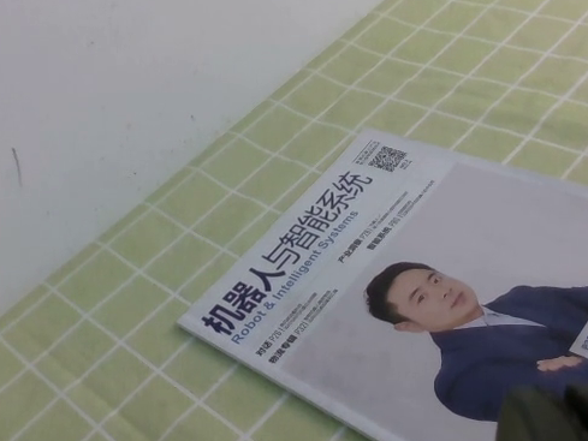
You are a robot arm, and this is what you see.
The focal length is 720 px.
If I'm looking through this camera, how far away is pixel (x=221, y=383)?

roughly 456 millimeters

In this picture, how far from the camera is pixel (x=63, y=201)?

roughly 560 millimeters

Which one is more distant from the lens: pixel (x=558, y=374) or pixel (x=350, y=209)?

pixel (x=350, y=209)

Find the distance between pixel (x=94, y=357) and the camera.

roughly 502 millimeters

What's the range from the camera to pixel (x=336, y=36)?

roughly 728 millimeters

